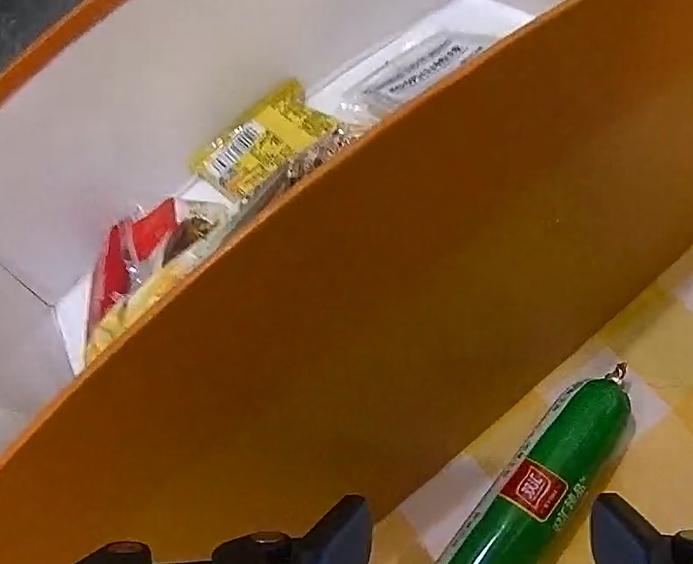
Can you measure the surface at (9, 218) to the surface at (165, 459), in millimeters? Leave out the unit.
Answer:
216
Along the camera's viewing axis, how much farther is the surface at (9, 255) than the surface at (165, 459), in millimeters? Leave out the unit.
Answer:
169
What's the distance from my viewpoint to the surface at (255, 39), in millimeters? Leave out the unit.
Answer:
306
Which is farther out, the surface at (85, 415) or the surface at (132, 31)?
Answer:
surface at (132, 31)
Which is further off, the surface at (410, 227) or the surface at (9, 218)?
Answer:
surface at (9, 218)
Roughly how far is the surface at (9, 255) from the surface at (255, 39) in the actual scene, in millimeters? Leave out the unit.
Answer:
160
Estimate the true distance between the surface at (410, 227) and the surface at (85, 415). (Unit: millimeters) Leave out the unit.
Answer:
72
